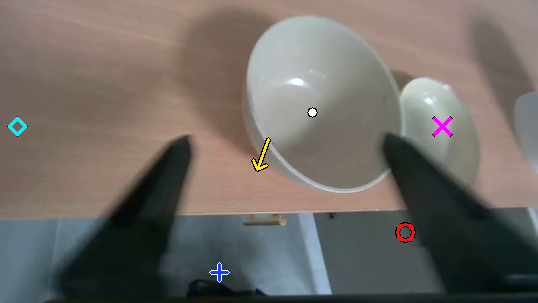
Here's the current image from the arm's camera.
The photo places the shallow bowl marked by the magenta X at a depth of 36.7 centimetres.
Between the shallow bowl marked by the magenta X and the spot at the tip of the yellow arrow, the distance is 28.8 centimetres.
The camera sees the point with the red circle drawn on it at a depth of 65.6 centimetres.
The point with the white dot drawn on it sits 26.9 centimetres from the camera.
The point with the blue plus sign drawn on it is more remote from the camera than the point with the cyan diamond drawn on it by 77.4 centimetres.
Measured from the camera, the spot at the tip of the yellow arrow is 22.9 centimetres away.
